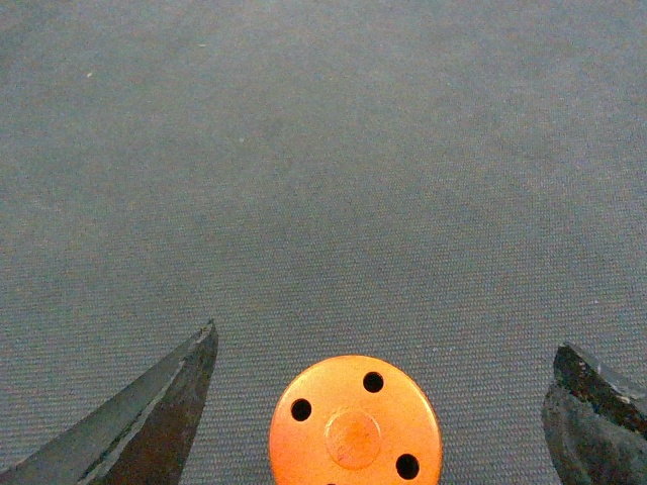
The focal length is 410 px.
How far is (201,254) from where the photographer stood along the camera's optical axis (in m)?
0.243

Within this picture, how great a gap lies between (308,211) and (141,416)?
195 mm

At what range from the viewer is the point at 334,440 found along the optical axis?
107 mm

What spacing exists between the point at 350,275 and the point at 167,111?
0.222m

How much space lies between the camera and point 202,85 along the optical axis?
353mm

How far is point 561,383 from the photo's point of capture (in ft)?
0.299

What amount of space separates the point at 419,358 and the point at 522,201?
0.405 ft

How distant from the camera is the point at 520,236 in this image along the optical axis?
234mm

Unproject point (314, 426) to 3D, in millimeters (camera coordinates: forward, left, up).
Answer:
(109, 4, -47)

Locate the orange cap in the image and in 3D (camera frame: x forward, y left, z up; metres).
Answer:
(354, 425), at (0.108, -0.006, -0.046)

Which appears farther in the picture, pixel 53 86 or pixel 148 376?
pixel 53 86

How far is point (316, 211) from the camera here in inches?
10.05

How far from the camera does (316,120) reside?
31.1cm

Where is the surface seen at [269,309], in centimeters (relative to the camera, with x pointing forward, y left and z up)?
(21.8, 3.3, -3.1)

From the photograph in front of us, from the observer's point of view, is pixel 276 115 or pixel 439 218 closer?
pixel 439 218

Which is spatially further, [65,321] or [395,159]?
[395,159]

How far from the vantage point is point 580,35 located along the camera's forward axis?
360 mm

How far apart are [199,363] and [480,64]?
13.85 inches
